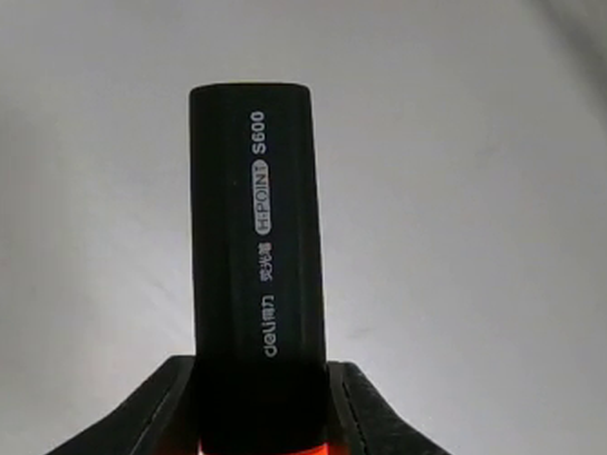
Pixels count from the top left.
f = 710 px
(1) Is the orange-ended black highlighter @ (256, 323) less than 17 cm away from where the picture was taken?
Solution: yes
(2) I'd like to know which is nearer the camera: point (209, 133) or point (84, 437).
Solution: point (84, 437)
(3) What's the z-distance of point (11, 22) from the camera? (in centimetres) Number only.
Solution: 23.0
(4) How much farther than point (196, 142) is point (388, 312) from the camera? (in centimetres) Number only.
Solution: 14.8
(5) If you measured straight from point (196, 142) to the orange-ended black highlighter @ (256, 323) with a ruler, what would you get? (in centimetres) Number only.
Solution: 3.6
(6) I want to know how far point (348, 399) is from point (481, 154). (in centimetres) Number only.
Solution: 21.2
(7) Check whether the distance from the camera to point (481, 154) is below 60 cm.
Solution: yes
(8) Can you estimate how far point (388, 312) is from point (84, 437)? (in centimetres) Number only.
Solution: 19.8
